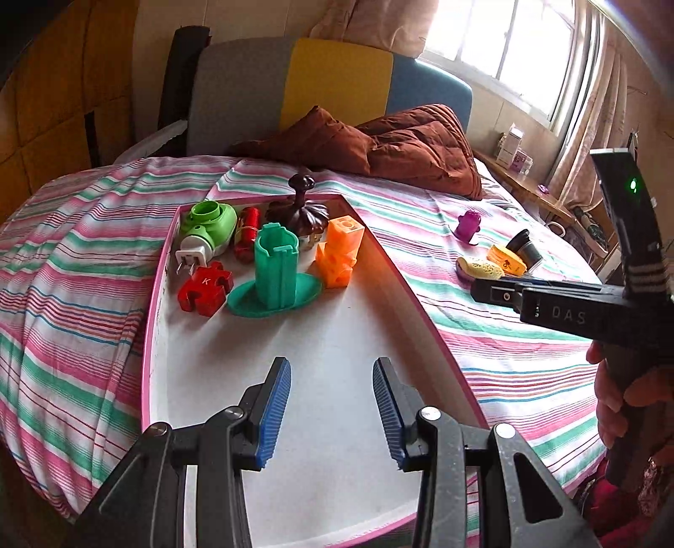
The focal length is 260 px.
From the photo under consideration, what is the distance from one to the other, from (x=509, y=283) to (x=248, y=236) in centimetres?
21.1

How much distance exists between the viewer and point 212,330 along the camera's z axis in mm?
173

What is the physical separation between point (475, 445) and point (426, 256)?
0.26 m

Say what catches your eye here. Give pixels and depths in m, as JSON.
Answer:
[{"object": "teal holder", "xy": [276, 270], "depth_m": 0.163}, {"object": "dark brown knobbed lid", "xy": [301, 209], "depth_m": 0.233}, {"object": "pink-rimmed white tray", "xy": [371, 249], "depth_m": 0.236}, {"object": "red bottle", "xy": [247, 230], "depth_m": 0.219}, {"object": "orange block", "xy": [339, 251], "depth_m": 0.191}]

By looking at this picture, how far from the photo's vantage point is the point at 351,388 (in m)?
0.16

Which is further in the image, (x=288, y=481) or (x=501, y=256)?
(x=501, y=256)

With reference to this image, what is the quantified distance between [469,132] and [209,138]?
4.130 ft

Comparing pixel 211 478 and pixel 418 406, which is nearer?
pixel 211 478

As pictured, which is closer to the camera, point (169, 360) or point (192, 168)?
point (169, 360)

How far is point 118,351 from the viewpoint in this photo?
138 mm

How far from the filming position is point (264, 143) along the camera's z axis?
0.38m

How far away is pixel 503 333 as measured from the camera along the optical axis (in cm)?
23.1

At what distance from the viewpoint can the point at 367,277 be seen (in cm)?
23.5

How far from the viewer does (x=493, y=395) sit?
6.82 inches

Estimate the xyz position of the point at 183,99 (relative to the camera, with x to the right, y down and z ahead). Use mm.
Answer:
(-587, -774, 683)

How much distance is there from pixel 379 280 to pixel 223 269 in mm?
136

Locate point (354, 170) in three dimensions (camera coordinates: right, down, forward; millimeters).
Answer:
(40, -210, 402)

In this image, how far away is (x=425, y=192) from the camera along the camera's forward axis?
44.2 cm
